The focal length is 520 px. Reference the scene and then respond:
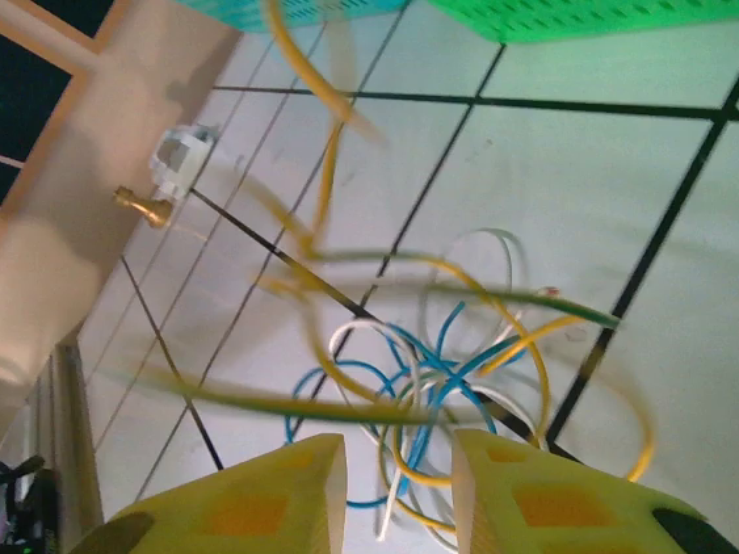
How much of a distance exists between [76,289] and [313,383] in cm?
49.7

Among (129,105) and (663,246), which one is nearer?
(663,246)

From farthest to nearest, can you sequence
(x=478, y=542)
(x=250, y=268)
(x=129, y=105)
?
(x=129, y=105) → (x=250, y=268) → (x=478, y=542)

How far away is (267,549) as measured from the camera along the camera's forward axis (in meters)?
0.058

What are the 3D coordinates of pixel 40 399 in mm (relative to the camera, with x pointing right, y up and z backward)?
(-358, -133, -572)

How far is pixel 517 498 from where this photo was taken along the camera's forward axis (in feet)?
0.224

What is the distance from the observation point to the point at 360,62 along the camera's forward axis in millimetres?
306

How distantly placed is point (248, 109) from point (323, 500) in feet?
1.324

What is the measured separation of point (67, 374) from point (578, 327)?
1.742ft

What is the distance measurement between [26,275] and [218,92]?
0.969ft

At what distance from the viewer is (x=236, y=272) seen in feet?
1.055

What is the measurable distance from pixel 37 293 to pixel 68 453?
0.239 meters

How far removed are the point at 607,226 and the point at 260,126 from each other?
11.86 inches

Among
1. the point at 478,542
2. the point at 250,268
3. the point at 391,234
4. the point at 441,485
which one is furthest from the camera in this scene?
the point at 250,268

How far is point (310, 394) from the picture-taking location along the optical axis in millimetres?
219

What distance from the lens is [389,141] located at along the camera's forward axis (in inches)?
9.82

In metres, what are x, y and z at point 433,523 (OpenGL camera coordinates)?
(0.018, -0.070, -0.148)

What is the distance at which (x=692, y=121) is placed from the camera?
0.455 feet

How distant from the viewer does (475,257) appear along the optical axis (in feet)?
0.589

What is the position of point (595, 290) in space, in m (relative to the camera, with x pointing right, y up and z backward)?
(0.063, -0.004, -0.142)

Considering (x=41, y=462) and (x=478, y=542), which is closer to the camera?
(x=478, y=542)

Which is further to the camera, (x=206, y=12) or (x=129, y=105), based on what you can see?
(x=129, y=105)

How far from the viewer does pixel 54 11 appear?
0.517 metres
